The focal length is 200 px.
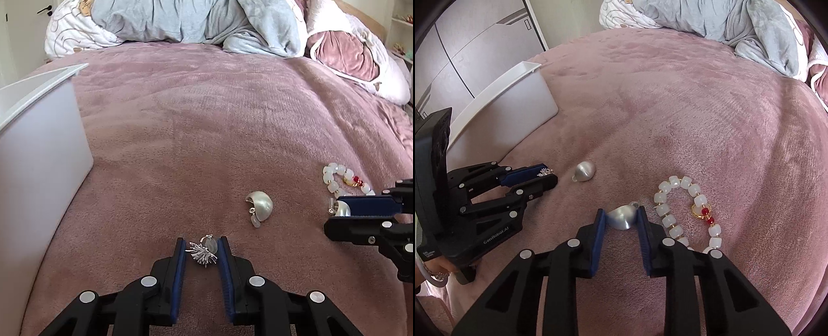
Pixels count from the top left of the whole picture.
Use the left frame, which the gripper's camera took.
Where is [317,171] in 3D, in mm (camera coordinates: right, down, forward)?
(104, 0, 168)

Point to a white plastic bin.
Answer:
(14,164)

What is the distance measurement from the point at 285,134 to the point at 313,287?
15.9 centimetres

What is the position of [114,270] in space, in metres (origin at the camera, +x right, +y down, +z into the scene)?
(-0.057, 0.062, 0.103)

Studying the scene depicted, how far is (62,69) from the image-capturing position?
112mm

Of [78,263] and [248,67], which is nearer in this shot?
[78,263]

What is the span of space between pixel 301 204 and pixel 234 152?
0.253 feet

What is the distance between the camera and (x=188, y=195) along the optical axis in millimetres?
148

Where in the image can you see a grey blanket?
(197, 8)

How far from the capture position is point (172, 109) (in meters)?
0.248

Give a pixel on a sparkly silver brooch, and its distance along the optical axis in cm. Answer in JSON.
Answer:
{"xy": [204, 254], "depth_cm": 11.1}

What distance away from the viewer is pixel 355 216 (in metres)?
0.103

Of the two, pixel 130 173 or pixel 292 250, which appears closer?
pixel 292 250

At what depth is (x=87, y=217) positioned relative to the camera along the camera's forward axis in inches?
5.09

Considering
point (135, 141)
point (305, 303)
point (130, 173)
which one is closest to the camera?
point (305, 303)

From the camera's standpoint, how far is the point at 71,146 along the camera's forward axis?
0.133 metres

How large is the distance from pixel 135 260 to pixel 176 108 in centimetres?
19.2

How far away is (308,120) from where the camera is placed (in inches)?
9.37

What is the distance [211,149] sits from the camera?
0.187 m
